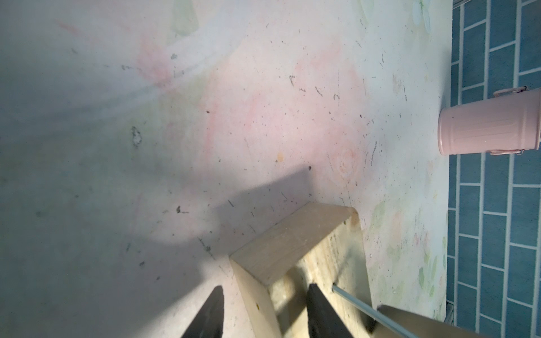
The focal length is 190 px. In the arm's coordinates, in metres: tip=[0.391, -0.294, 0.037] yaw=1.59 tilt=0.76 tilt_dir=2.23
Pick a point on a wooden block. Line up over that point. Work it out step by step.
Wooden block: pixel (292, 243)
Where the gripper would land: (264, 288)
Error right in the image ≈ 0.019 m
Error up in the image ≈ 0.018 m
Image right, in the arm's axes = (cos(yaw), sin(yaw)) = (cos(1.59), sin(1.59)) = (-0.019, 1.000)
Image up, in the arm's axes = (-sin(yaw), cos(yaw)) = (-1.000, -0.019)
Move = error right · image right + error up · image up = 0.019 · (-0.019, 1.000) + 0.018 · (-1.000, -0.019) = (-0.018, 0.019) m
Goal = tip + move = (0.391, -0.294) + (-0.018, 0.019) = (0.373, -0.275) m
Length of the move = √((-0.018)² + 0.019²) = 0.026 m
Lined up already (within 0.02 m)? 0.026 ≥ 0.02, so no
